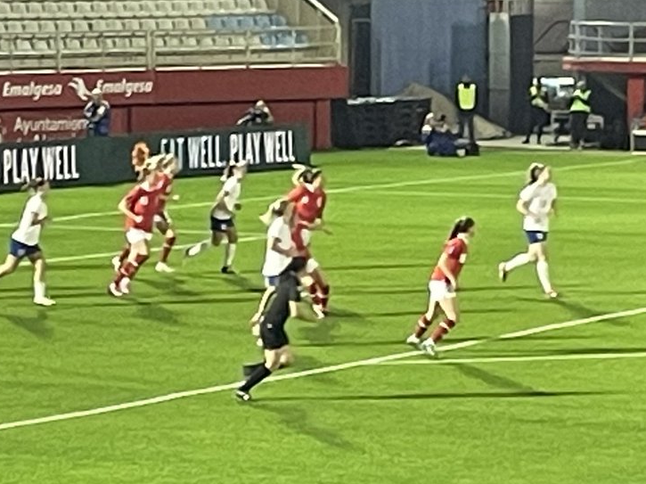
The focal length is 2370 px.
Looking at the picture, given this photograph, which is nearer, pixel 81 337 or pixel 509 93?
pixel 81 337

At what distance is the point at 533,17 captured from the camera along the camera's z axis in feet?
217

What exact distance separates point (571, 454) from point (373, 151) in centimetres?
3862

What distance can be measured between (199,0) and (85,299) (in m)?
28.3

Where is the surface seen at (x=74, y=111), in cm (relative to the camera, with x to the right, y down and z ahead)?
(-553, -289, 5251)

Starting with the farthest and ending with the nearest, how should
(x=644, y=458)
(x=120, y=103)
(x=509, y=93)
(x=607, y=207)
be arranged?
(x=509, y=93)
(x=120, y=103)
(x=607, y=207)
(x=644, y=458)

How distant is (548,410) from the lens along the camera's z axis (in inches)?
884

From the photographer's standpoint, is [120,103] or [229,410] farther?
[120,103]

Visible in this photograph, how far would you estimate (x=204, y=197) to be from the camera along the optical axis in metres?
45.8

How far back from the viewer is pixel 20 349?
26575 millimetres

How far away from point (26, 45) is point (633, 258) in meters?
22.5

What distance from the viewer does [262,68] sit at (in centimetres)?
5614

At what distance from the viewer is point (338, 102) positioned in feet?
193

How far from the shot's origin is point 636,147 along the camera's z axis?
2308 inches

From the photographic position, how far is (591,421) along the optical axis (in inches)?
861

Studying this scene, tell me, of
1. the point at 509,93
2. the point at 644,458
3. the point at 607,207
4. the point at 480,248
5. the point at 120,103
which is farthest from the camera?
the point at 509,93

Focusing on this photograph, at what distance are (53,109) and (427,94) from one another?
46.9ft

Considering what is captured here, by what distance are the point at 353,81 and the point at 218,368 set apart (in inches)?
1605

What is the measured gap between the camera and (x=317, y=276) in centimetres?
2873

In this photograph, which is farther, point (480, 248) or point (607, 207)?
point (607, 207)

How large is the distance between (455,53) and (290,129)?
1256 centimetres

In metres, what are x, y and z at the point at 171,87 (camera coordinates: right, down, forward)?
(-3.49, -3.55, 54.39)

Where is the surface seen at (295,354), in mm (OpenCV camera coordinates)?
(-305, 1237, 26134)
